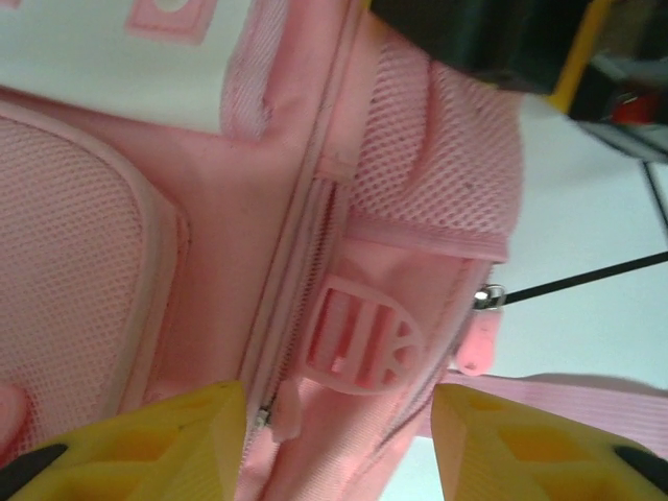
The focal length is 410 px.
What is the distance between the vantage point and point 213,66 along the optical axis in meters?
0.108

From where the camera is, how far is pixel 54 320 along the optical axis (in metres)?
0.103

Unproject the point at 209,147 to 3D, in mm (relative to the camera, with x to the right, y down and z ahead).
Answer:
(-34, -30, 115)

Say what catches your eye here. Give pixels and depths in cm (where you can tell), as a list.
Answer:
- striped pink badge (360, 344): 11.2 cm
- small zip ring (486, 297)

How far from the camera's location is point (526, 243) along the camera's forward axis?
16.9cm

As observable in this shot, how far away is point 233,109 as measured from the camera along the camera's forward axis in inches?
4.28

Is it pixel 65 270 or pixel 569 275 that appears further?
pixel 569 275

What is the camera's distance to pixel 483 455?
2.57 inches

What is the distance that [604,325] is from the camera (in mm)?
165

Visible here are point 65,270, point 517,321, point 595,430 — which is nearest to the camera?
point 595,430

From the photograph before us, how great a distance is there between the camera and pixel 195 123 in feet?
0.369

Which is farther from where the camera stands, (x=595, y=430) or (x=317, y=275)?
(x=317, y=275)

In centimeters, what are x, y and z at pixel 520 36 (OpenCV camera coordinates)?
(3.6, -4.2, 7.8)

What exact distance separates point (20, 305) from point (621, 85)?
142 mm

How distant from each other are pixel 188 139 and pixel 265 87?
1.04 inches

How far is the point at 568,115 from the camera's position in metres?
0.088

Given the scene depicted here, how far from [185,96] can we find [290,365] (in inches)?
3.03

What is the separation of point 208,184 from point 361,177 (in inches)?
1.68
